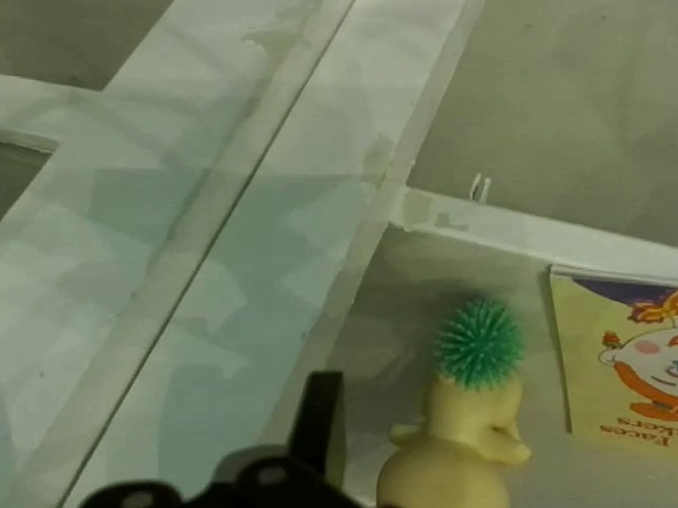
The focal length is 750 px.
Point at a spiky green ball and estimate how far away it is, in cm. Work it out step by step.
Pixel: (479, 341)
Endpoints: (460, 385), (501, 303)
Size in pixels = √((501 − 460)² + (385 − 303)²) = 92 px
True size ≈ 3.9 cm
Distance = focal length × true size / size in pixels = 750 × 3.9 / 92 = 31.8 cm
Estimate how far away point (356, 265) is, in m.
0.26
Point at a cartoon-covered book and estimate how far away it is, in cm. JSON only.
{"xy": [666, 343], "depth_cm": 30.2}
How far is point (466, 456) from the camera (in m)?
0.33
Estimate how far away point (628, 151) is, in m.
0.60
